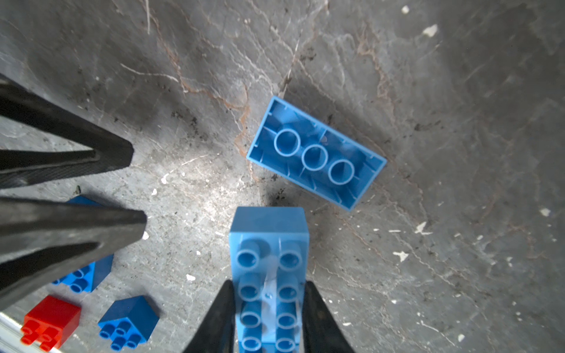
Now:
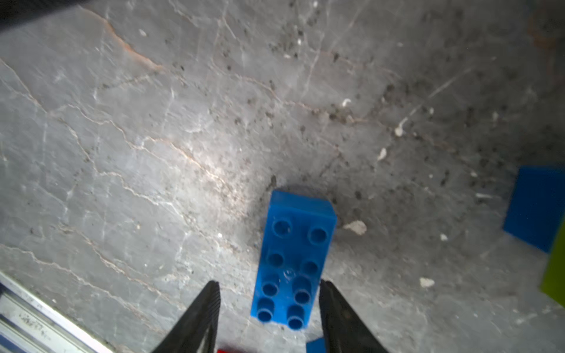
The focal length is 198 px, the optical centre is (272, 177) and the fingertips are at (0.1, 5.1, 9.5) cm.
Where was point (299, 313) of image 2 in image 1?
[80, 282]
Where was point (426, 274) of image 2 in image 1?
[190, 273]
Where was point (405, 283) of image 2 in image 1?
[176, 275]
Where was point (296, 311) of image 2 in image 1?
[78, 281]
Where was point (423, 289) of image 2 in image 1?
[189, 281]
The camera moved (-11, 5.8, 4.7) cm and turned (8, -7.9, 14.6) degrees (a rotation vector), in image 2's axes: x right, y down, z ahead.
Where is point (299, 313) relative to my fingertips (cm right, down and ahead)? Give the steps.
In image 1: (80, 282)
Lens distortion: small
With the camera's turn undone = (80, 282) rotated by (-8, 7.9, -14.6) degrees = (145, 349)
Shift in x = 145 - 299 = -154 px
Pixels from centre = 145 - 272 = -127 px
Depth = (focal length · move right - pixels from centre · move ahead) / shift = (198 · (-11) - (-127) · 4.7) / (-154) = (-2178 - (-596.9)) / (-154) = -1581.1 / (-154) = 10.3 cm
Right of the camera ≈ 1.4 cm
Down from the camera ≈ 6.6 cm
Offset = (right, down, depth) - fingertips = (1.4, 6.6, 10.3) - (0.1, 5.1, 9.5) = (1.3, 1.5, 0.8) cm
If I closed now, would that point be between the fingertips? maybe
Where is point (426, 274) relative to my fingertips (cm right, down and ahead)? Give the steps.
In image 1: (190, 273)
Lens distortion: small
With the camera's turn undone = (190, 273) rotated by (-8, 7.9, -14.6) degrees = (246, 321)
Shift in x = 246 - 426 = -180 px
Pixels from centre = 246 - 272 = -26 px
Depth = (focal length · move right - pixels from centre · move ahead) / shift = (198 · (-11) - (-26) · 4.7) / (-180) = (-2178 - (-122.2)) / (-180) = -2055.8 / (-180) = 11.4 cm
Right of the camera ≈ 8.9 cm
Down from the camera ≈ 5.3 cm
Offset = (right, down, depth) - fingertips = (8.9, 5.3, 11.4) - (0.1, 5.1, 9.5) = (8.8, 0.2, 1.9) cm
If I closed now, would that point be between the fingertips? no
